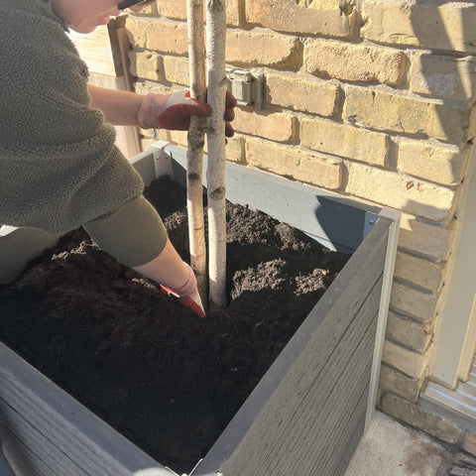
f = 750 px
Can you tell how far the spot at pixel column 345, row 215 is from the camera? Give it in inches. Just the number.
56.7

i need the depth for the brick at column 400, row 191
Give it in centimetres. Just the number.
141.8

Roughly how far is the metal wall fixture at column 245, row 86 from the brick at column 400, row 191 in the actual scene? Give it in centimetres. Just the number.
36.6

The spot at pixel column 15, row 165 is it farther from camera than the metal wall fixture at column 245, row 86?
no

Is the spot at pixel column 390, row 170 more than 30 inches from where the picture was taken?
yes

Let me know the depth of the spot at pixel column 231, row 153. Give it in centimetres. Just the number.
164.2

